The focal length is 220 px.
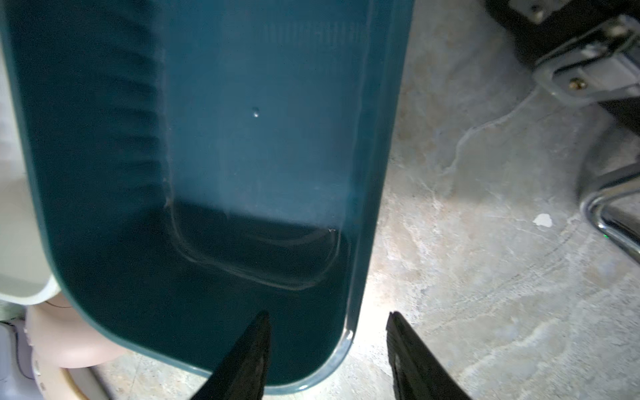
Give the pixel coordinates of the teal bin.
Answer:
(372,173)

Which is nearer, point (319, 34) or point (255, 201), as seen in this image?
point (319, 34)

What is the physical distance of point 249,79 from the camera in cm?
14.3

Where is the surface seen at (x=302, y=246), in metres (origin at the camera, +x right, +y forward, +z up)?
(-0.015, 0.159, -0.032)

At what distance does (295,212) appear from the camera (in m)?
0.156

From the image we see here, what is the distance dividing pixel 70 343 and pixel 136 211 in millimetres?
154

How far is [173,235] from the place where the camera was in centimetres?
17.9

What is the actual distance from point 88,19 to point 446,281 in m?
0.254

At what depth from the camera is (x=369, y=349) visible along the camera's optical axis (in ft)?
0.546

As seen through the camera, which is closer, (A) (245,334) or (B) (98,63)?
(A) (245,334)

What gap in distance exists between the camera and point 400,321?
0.287ft

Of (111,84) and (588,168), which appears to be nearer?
(588,168)

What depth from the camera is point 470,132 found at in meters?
0.126

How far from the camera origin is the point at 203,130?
15.7 cm

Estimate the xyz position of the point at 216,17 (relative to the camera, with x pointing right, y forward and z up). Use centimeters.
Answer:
(-6.6, 13.8, 10.4)

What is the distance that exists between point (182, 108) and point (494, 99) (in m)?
0.194

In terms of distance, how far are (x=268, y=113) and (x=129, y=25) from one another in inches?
3.85

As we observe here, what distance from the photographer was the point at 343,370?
0.176m
